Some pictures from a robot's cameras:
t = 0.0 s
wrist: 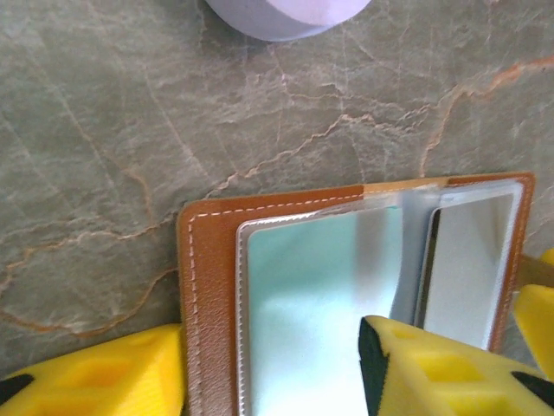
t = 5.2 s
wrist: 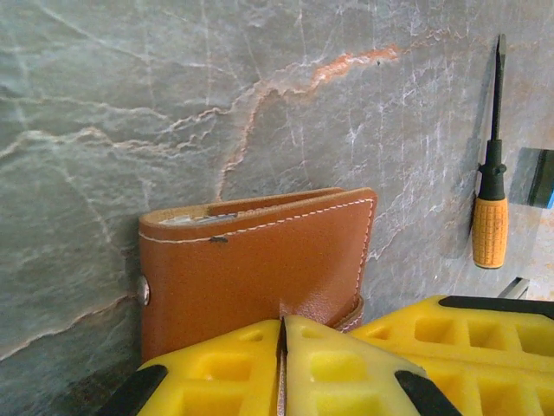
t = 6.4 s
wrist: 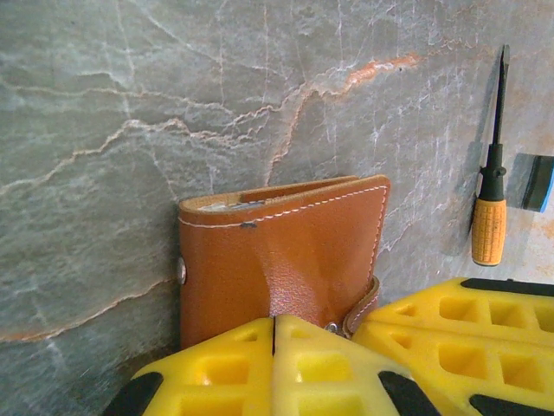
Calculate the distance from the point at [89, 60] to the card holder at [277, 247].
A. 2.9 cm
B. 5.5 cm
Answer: B
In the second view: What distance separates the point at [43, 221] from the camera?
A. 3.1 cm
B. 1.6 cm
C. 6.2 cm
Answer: C
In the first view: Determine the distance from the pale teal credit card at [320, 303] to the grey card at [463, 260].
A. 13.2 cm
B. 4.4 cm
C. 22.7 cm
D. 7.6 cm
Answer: D
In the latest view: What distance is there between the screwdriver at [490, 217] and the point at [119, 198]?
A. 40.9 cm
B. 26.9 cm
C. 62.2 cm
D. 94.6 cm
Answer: B
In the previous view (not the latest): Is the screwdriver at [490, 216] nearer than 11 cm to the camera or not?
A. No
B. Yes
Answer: A
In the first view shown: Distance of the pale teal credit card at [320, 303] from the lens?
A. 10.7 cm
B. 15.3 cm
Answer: A
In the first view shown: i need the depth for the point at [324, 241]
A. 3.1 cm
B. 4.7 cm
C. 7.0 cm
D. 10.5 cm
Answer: D
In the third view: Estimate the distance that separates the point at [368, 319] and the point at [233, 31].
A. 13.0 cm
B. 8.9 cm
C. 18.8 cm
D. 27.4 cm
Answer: B
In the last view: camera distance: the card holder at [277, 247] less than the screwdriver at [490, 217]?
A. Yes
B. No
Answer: A
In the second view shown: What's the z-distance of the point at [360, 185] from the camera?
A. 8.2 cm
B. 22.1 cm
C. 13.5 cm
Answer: C
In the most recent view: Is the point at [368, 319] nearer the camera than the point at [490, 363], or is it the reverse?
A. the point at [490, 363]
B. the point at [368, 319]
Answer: A
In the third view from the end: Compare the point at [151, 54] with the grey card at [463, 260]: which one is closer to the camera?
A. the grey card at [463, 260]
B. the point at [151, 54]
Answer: B
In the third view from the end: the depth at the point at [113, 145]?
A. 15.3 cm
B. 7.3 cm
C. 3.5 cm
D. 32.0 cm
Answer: B
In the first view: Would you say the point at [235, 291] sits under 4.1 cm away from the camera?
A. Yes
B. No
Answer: B
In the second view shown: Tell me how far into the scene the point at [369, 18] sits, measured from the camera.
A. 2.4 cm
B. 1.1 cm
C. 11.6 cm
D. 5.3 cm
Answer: C
